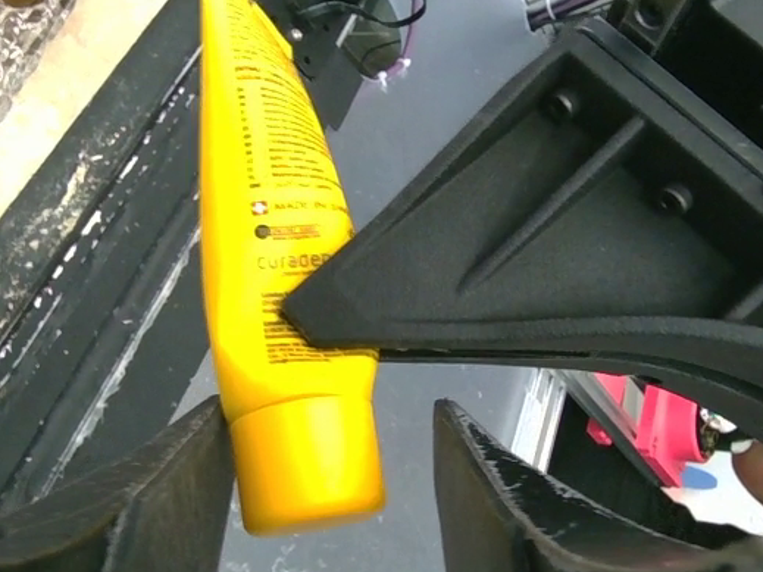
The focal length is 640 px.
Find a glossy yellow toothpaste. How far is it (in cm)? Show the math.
Location: (272, 212)
Edges: (200, 249), (351, 221)
Size in pixels = sqrt((351 - 200)**2 + (249 - 221)**2) = 154 px
Physical size ~ 3.3 cm
Distance = focal length * physical size / size in pixels = 640 * 3.3 / 154 = 13.7 cm
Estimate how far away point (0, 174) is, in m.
0.351
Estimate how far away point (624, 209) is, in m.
0.129
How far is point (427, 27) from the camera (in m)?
0.630
